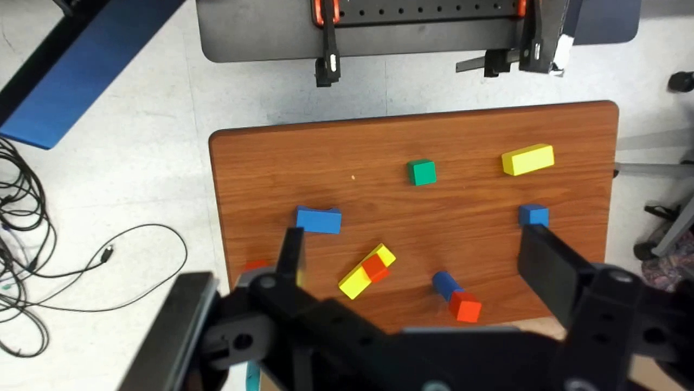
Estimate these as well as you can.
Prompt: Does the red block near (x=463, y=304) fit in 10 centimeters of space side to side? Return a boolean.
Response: true

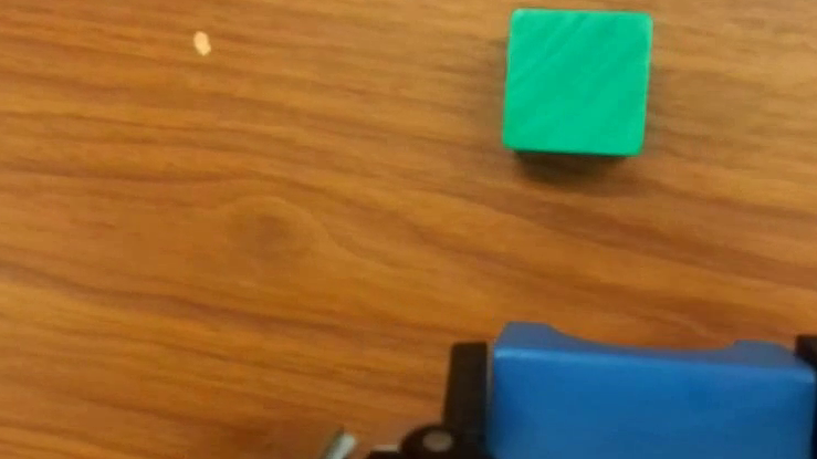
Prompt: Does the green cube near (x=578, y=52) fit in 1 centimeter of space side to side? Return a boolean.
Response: false

